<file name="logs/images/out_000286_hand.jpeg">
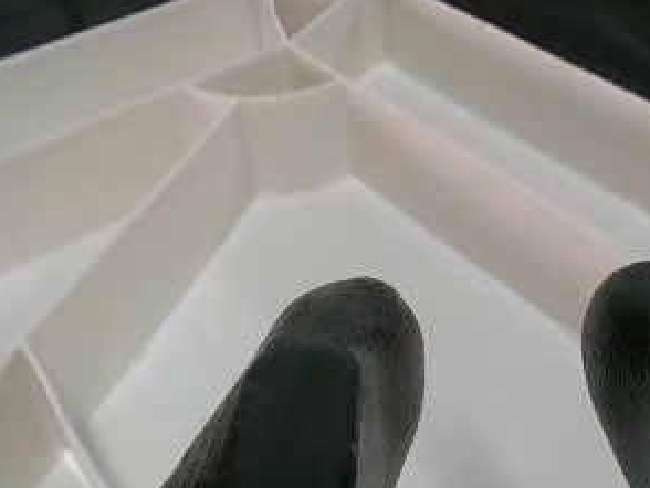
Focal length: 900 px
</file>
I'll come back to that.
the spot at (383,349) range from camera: 8.0 centimeters.
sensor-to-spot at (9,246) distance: 24.0 centimeters.
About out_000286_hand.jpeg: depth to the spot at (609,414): 9.5 centimeters.
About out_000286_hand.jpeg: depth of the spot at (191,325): 21.7 centimeters.
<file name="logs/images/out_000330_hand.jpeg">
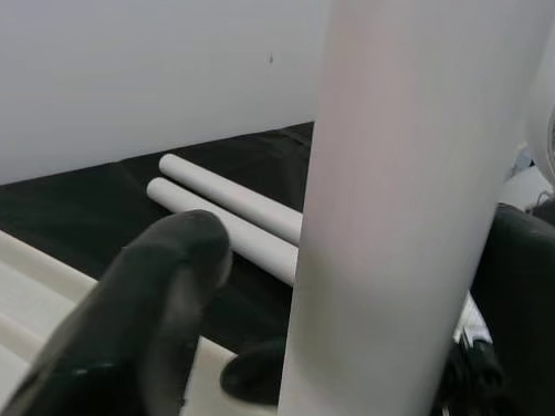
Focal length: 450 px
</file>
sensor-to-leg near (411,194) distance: 7.1 centimeters.
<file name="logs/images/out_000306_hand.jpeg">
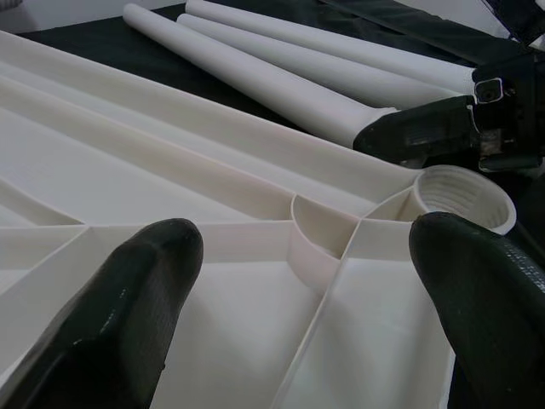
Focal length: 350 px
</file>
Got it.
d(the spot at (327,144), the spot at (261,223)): 7.3 centimeters.
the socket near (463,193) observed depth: 19.1 centimeters.
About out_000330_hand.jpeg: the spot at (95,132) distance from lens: 47.2 centimeters.
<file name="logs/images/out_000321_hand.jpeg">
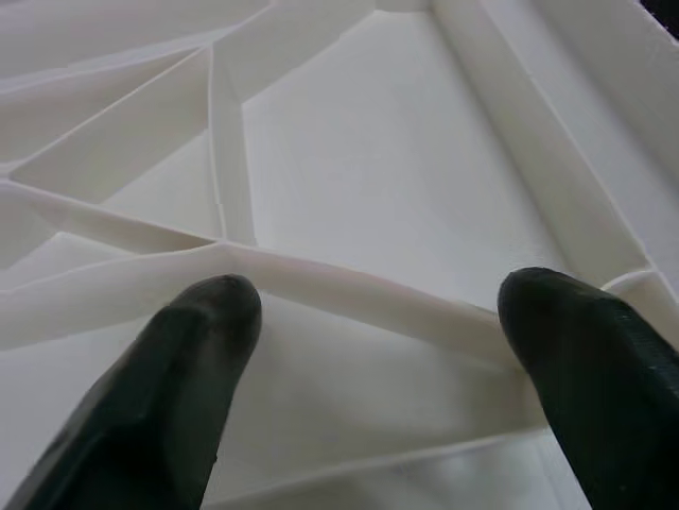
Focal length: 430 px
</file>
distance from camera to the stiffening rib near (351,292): 11.1 centimeters.
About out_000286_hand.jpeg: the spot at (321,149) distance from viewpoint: 25.9 centimeters.
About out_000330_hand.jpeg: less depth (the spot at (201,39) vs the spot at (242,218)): The spot at (242,218).
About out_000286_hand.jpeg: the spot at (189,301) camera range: 22.4 centimeters.
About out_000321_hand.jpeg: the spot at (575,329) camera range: 7.4 centimeters.
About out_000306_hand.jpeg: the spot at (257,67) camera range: 29.8 centimeters.
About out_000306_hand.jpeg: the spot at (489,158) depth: 19.0 centimeters.
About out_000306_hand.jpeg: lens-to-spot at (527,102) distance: 17.0 centimeters.
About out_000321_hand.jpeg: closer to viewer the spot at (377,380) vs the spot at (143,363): The spot at (143,363).
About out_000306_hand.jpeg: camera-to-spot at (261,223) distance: 16.8 centimeters.
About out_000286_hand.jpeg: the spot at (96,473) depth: 18.1 centimeters.
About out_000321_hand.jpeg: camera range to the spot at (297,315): 12.0 centimeters.
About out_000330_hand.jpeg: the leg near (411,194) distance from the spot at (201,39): 49.7 centimeters.
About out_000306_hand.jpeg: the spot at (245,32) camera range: 36.8 centimeters.
